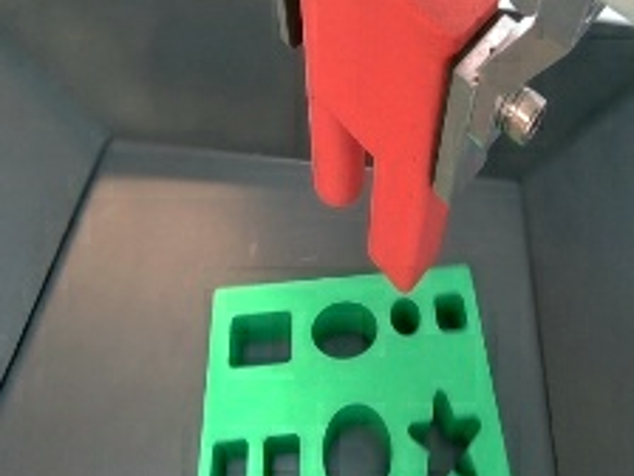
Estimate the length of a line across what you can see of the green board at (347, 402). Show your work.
Real size ≈ 22.8 cm
Endpoints: (205, 402), (493, 402)
Size in the image = 493 − 205 = 288 px
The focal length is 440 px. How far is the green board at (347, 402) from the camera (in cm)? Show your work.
Depth = focal length × real size / size in the image = 440 × 22.8 / 288 = 34.8 cm
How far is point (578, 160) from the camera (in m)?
0.45
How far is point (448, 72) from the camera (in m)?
0.11
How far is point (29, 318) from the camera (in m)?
0.43
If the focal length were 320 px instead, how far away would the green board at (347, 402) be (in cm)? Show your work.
Depth = focal length × real size / size in the image = 320 × 22.8 / 288 = 25.3 cm
